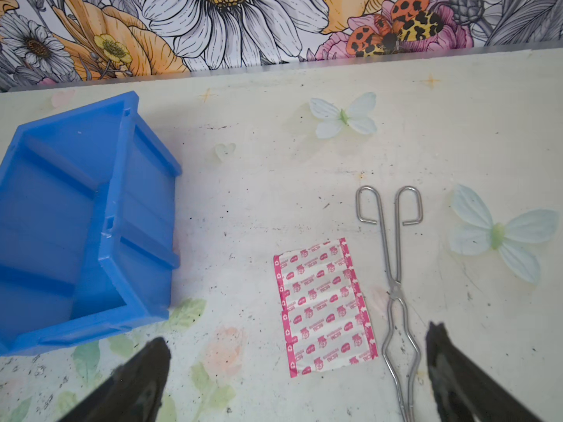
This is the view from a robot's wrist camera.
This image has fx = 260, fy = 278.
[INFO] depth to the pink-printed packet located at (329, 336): 262 mm.
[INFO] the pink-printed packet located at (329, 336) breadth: 87 mm.
